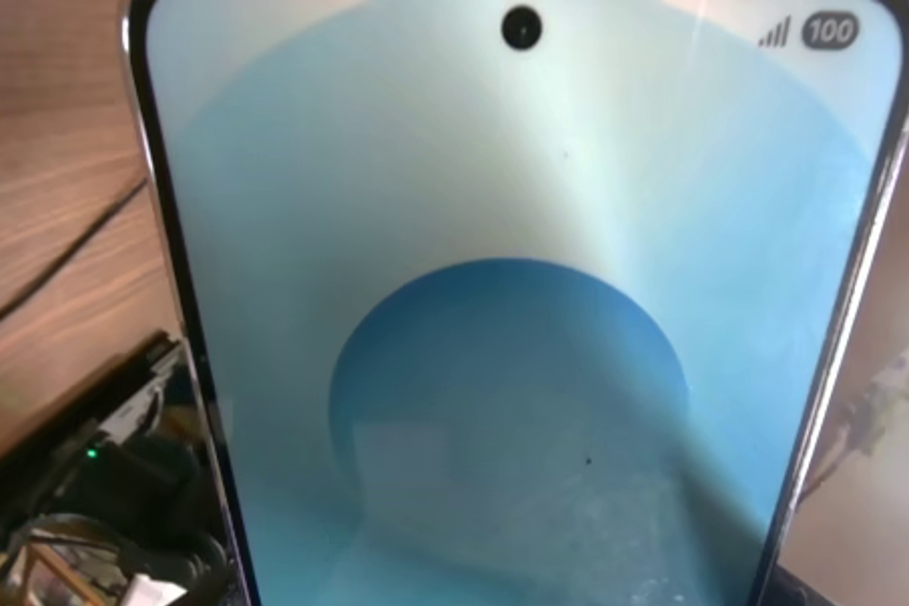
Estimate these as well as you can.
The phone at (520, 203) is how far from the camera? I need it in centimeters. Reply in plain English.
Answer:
In camera coordinates, the phone at (520, 203) has a depth of 6.2 centimeters.
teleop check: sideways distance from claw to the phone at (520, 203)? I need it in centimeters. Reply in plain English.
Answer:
To be in line with the phone at (520, 203), the fingertips should slide 0.3 centimeters to the right.
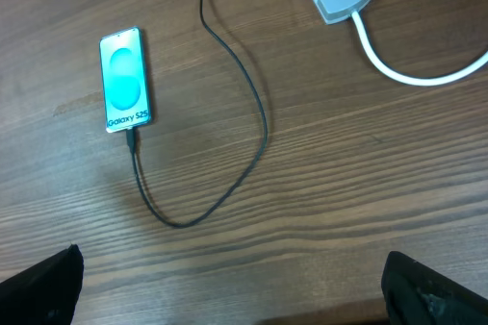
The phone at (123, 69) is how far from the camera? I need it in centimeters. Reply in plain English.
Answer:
In camera coordinates, the phone at (123, 69) has a depth of 44.5 centimeters.
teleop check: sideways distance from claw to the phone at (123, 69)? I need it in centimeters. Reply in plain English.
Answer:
To be in line with the phone at (123, 69), the fingertips should slide 15.9 centimeters to the left.
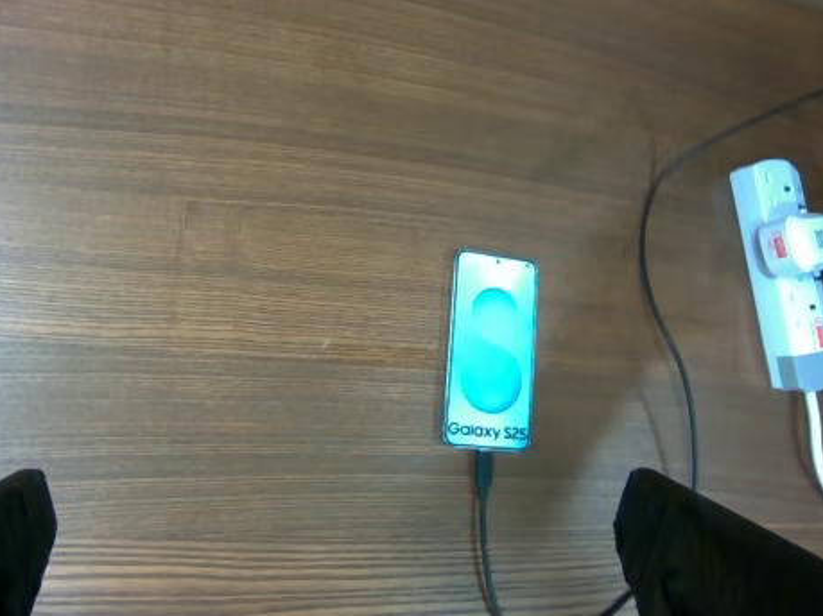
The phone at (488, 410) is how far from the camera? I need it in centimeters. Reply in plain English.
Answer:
In camera coordinates, the phone at (488, 410) has a depth of 42.9 centimeters.
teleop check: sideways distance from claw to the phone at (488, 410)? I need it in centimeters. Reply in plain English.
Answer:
To be in line with the phone at (488, 410), the fingertips should slide 10.9 centimeters to the right.
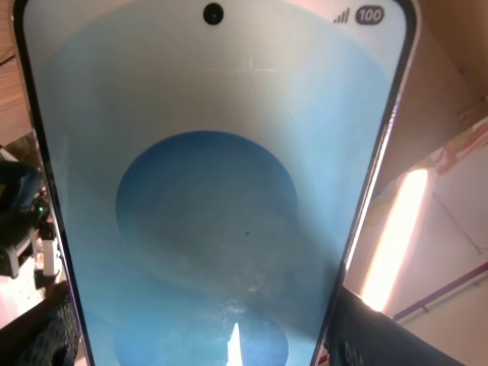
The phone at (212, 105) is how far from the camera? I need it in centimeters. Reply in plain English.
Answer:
In camera coordinates, the phone at (212, 105) has a depth of 6.3 centimeters.
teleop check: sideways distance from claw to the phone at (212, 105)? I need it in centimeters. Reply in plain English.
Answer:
To be in line with the phone at (212, 105), the fingertips should slide 0.3 centimeters to the right.
